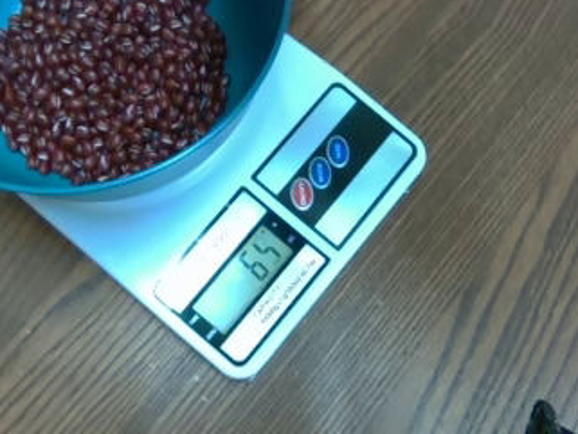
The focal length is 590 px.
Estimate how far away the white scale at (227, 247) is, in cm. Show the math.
True size ≈ 15.1 cm
Opposite edges: (133, 294), (328, 65)
Apparent size = √((328 - 133)² + (294 - 65)²) = 301 px
Depth = focal length · true size / apparent size = 590 · 15.1 / 301 = 29.6 cm
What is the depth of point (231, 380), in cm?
28.5
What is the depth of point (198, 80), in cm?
27.0
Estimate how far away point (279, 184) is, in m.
0.287
